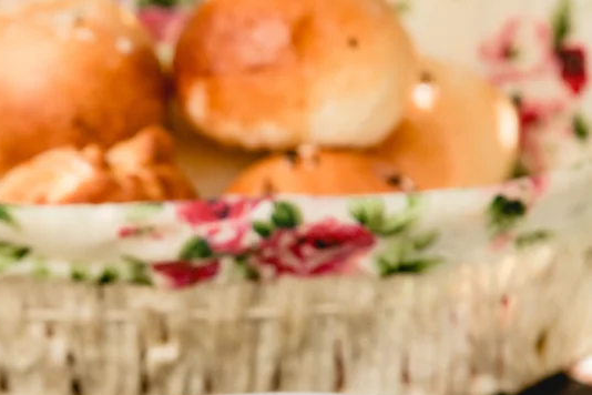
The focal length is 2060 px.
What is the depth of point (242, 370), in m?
0.833
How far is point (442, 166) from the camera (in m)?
0.896
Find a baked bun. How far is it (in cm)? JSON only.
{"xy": [294, 61], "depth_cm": 86.9}
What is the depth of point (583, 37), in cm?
98.8
